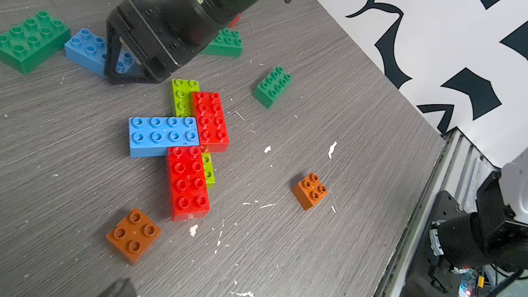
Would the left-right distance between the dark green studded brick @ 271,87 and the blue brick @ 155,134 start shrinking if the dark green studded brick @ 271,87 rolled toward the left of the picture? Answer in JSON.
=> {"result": "yes"}
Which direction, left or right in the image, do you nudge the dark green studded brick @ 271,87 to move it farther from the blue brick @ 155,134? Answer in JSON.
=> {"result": "right"}
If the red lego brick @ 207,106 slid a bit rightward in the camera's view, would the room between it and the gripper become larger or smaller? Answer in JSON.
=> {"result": "smaller"}
